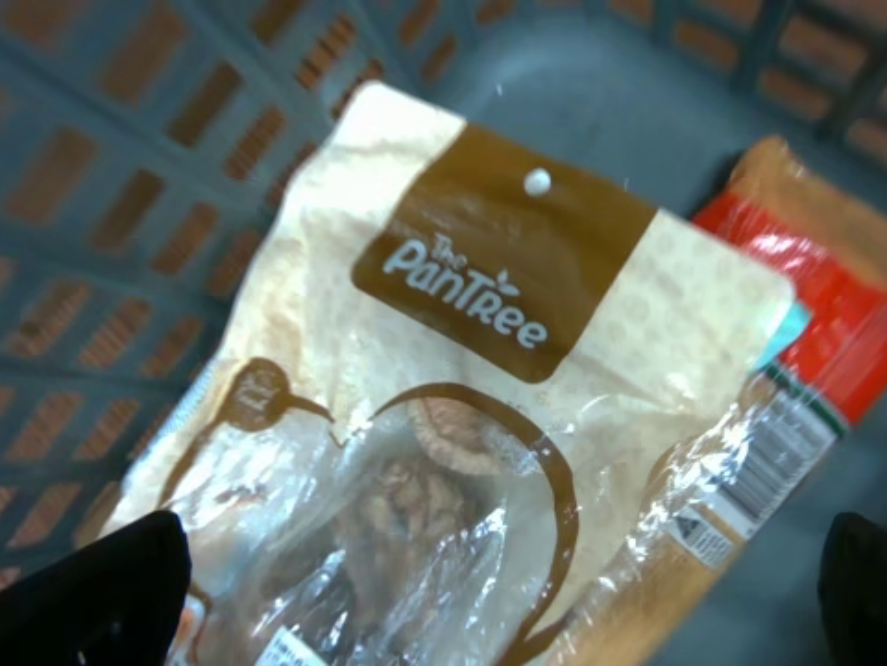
If the wrist rolled 180 degrees so the camera is upside down, would the long packet seen at (499, 332) show up to the left or right of the barcode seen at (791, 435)?

right

If this photo were flipped upside down, would the long packet seen at (499, 332) appear below the barcode?

yes

To help someone find the barcode, should I tell them to look right of the long packet seen at (499, 332) in the image?

yes

To retreat from the basket seen at (117, 121), should a gripper at the image's centre head left or right in the picture?

right

